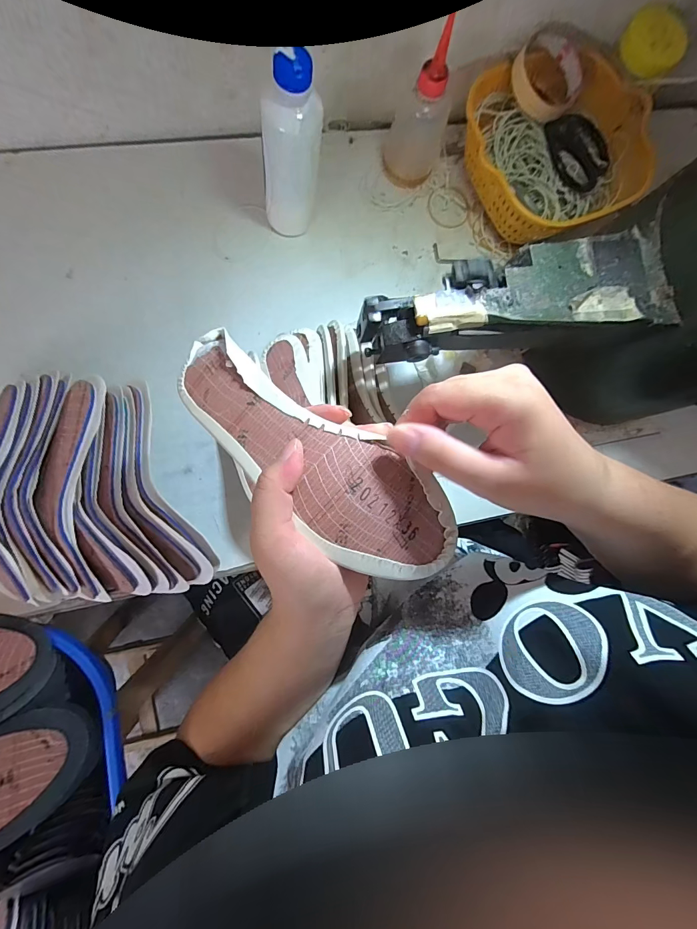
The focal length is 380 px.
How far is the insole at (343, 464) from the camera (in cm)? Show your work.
Endpoints: (185, 364), (445, 566)
Actual size ≈ 20.6 cm
Apparent size = sqrt((445 - 185)^2 + (566 - 364)^2) = 329 px
Distance from the camera = focal length * actual size / apparent size = 380 * 20.6 / 329 = 23.8 cm
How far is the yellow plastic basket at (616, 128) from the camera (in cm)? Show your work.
Endpoints: (542, 31), (542, 239)
Actual size ≈ 25.7 cm
Apparent size = 239 - 31 = 208 px
Distance from the camera = focal length * actual size / apparent size = 380 * 25.7 / 208 = 47.0 cm
